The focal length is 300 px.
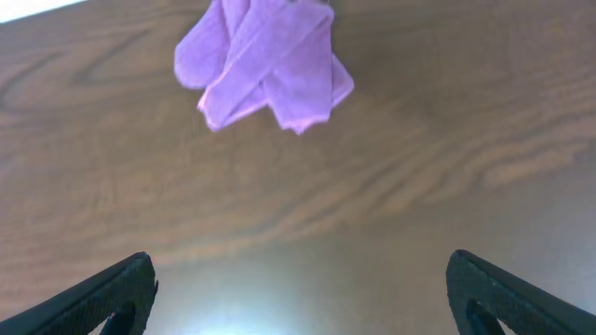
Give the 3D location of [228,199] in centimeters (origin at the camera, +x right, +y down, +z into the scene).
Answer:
(-7.2, 3.6, 32.9)

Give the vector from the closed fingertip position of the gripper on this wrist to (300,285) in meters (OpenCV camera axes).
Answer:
(0.005, 0.088, 0.217)

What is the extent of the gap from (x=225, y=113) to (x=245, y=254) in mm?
153

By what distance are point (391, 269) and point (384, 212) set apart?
5.8 centimetres

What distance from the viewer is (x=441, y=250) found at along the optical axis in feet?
1.011

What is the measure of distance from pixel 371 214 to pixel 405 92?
0.140 m

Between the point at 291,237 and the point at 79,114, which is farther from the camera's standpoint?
the point at 79,114

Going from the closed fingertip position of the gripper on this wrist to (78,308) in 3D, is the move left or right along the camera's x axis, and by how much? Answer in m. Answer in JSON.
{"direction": "left", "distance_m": 0.049}

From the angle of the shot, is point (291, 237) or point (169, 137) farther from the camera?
point (169, 137)

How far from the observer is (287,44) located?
30.7cm

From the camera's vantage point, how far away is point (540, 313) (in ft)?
0.197

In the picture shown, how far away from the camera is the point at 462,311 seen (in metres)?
0.084

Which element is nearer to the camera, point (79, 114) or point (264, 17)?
point (264, 17)

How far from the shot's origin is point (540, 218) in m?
0.307

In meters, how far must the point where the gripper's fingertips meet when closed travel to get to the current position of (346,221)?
0.231

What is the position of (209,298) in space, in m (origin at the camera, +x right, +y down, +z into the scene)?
(-0.089, 0.139, 0.315)

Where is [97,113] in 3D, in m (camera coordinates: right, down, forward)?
(-0.233, -0.062, 0.353)

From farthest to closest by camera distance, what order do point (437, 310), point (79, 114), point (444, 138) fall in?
1. point (79, 114)
2. point (444, 138)
3. point (437, 310)

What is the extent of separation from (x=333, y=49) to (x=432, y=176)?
0.178 metres

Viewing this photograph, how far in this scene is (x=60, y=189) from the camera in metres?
0.342

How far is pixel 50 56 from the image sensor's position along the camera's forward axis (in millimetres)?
369

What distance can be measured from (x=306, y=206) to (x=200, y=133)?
0.145 m

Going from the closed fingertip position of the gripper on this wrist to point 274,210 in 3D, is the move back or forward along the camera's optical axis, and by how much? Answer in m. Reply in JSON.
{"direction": "forward", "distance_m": 0.229}

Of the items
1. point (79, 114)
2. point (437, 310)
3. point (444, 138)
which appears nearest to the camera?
point (437, 310)

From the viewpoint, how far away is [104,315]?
0.249 ft

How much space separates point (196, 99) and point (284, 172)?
0.135 metres

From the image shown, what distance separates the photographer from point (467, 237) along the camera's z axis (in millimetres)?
308
